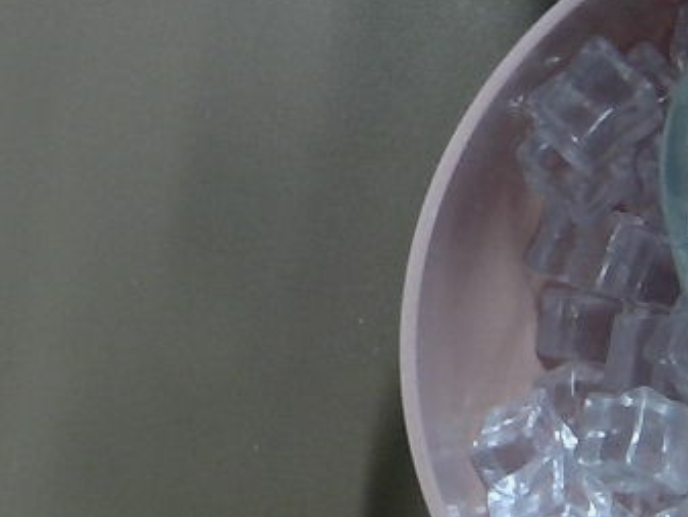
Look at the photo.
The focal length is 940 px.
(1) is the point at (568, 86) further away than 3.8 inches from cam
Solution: yes
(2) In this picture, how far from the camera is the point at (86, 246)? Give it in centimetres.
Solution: 31.3 centimetres
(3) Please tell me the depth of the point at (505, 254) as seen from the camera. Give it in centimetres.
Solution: 27.3 centimetres
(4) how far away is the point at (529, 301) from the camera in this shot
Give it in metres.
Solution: 0.284 metres
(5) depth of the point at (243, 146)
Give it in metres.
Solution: 0.311 metres
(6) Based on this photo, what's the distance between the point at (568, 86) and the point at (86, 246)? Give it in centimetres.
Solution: 16.5 centimetres
